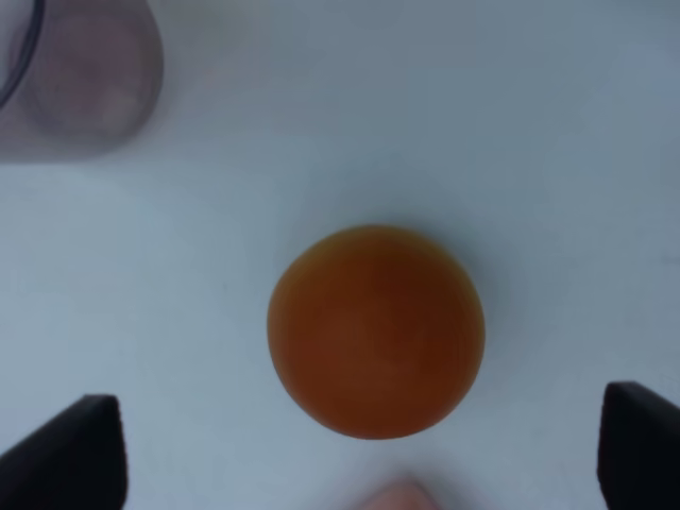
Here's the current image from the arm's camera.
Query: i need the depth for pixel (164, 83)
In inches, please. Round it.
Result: Its depth is about 8 in.
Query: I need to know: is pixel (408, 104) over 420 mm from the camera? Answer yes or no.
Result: no
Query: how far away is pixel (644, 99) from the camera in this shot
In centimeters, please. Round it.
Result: Looks like 22 cm.
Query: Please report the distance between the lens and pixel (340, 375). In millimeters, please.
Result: 195 mm, roughly.
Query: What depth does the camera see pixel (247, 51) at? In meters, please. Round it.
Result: Looks like 0.21 m.
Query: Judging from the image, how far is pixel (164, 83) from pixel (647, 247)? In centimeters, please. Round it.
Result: Around 17 cm.
